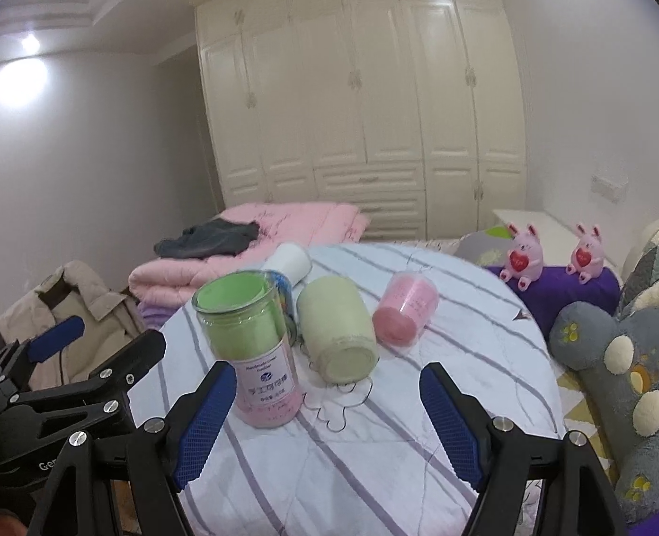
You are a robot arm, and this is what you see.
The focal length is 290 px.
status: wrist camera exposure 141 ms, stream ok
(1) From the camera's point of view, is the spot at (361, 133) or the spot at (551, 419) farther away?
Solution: spot at (361, 133)
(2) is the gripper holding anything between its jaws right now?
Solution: No, the jaws are open.
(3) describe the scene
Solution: An open gripper with blue pads faces a round table with a striped white cloth holding a few pastel containers, with folded pink bedding, plush toys and a large built-in wardrobe around it.
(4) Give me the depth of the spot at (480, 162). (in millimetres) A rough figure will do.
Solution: 1741
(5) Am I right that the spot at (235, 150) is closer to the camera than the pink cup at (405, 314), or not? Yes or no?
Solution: No.
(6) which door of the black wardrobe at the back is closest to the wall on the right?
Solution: The wardrobe at the back is white or cream, not black, and its rightmost door is the one nearest that wall.
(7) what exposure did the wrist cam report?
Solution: The wrist camera reported an exposure of 141 ms.
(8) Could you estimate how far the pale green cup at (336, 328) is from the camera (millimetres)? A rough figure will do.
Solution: 263
